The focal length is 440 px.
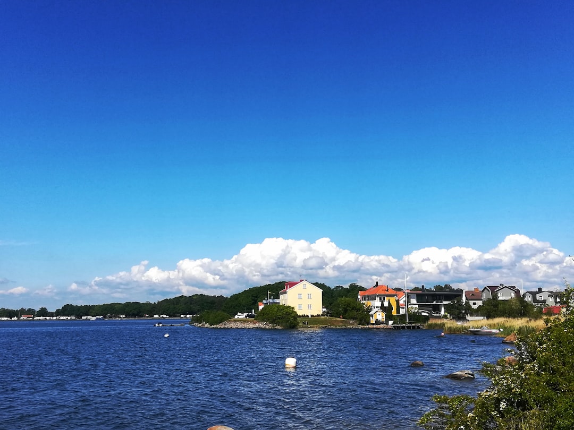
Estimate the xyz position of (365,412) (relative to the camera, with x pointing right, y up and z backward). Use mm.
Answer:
(5574, -14038, -31422)

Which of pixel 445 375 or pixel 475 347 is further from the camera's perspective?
pixel 475 347

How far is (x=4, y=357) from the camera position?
253ft

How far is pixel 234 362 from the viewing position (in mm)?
60812

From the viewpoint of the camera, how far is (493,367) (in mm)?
21219

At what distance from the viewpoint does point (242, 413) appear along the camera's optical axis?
31297 mm

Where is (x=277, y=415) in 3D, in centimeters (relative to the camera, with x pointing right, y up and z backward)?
(-69, -1400, -3083)

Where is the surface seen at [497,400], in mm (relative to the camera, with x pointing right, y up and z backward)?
(8769, -7749, -18438)

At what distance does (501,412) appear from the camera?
59.4 ft

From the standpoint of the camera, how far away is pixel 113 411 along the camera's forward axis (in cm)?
3269

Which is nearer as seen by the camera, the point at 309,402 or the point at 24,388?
the point at 309,402

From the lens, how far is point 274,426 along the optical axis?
2803 cm

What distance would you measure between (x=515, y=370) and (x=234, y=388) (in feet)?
93.1

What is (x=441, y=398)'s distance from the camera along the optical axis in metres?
18.5

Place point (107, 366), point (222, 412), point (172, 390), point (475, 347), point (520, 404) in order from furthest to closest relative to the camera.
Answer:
point (475, 347) → point (107, 366) → point (172, 390) → point (222, 412) → point (520, 404)

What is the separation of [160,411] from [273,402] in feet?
28.3

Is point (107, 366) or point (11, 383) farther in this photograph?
point (107, 366)

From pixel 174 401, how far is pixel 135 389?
7.89m

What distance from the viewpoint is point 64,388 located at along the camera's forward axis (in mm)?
42281

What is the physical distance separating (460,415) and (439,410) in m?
1.88

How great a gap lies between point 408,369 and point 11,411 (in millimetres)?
39350

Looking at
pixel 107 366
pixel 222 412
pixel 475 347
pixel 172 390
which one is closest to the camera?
pixel 222 412

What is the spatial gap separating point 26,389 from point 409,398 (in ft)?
117
